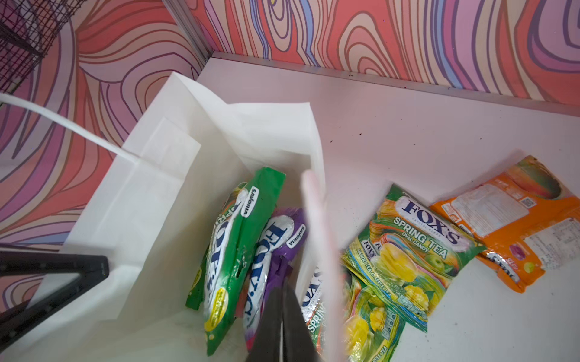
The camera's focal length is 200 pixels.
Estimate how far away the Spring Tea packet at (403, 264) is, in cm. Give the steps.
Actual span ~ 13.7 cm
Edge pixels: (381, 296), (439, 216)
Apparent span = sqrt((439 - 381)**2 + (296 - 216)**2) = 99 px
Depth = focal length * actual span / apparent span = 200 * 13.7 / 99 = 27.7 cm
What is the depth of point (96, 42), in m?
0.41
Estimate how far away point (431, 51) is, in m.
0.37
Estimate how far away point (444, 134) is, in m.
0.36
